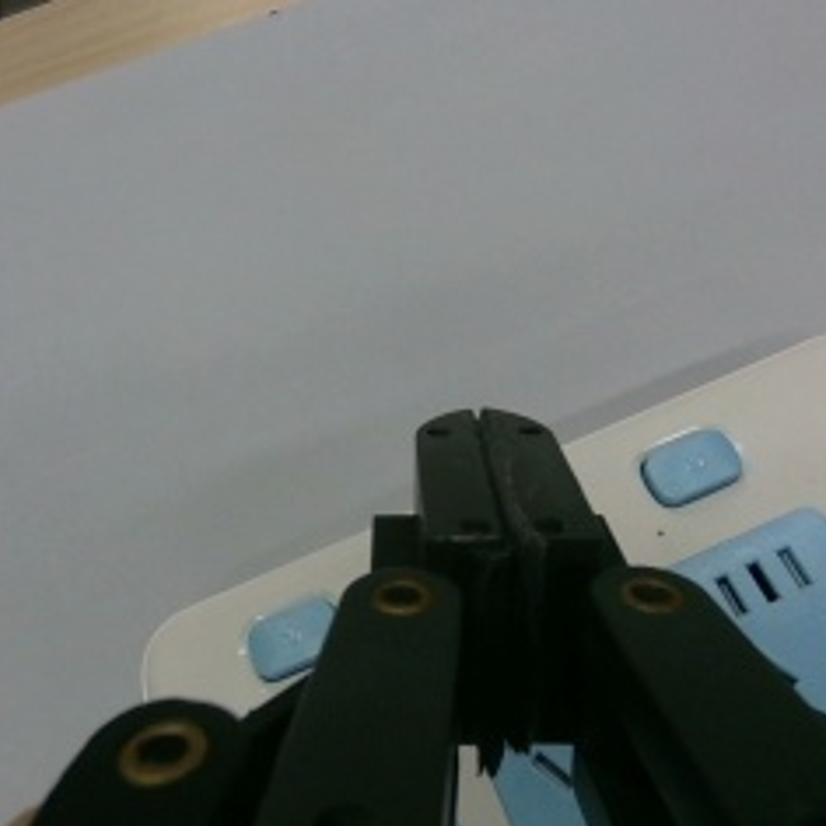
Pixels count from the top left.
Q1. To keep a napkin apart from the power strip, which side of the photo, left or right, should it be placed on?
A1. Left.

Q2. A vertical line starts at the photo's centre and slides sideways. To reach a side edge without ever crossing the power strip, which way should it slide, right or left?
A2. Left.

Q3. Does dragging the blue button located at [691, 463] leftward take it away from the middle of the image?
A3. No.

